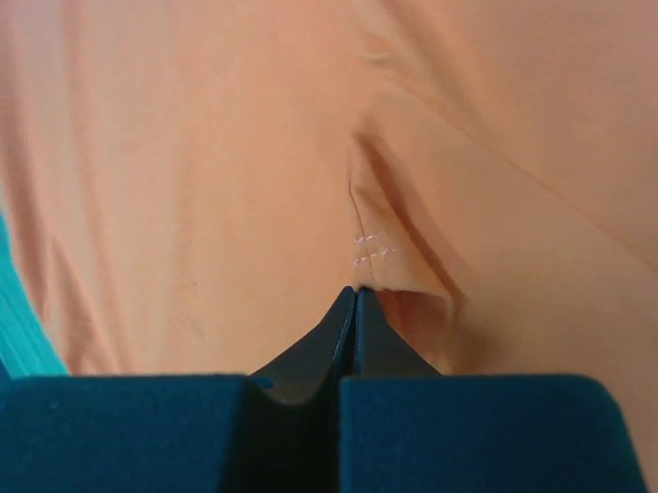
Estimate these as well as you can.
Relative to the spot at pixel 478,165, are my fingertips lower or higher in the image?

lower

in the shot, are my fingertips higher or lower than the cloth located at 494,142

lower

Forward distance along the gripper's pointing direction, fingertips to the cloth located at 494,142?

about 2.4 centimeters

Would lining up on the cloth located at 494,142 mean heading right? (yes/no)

yes

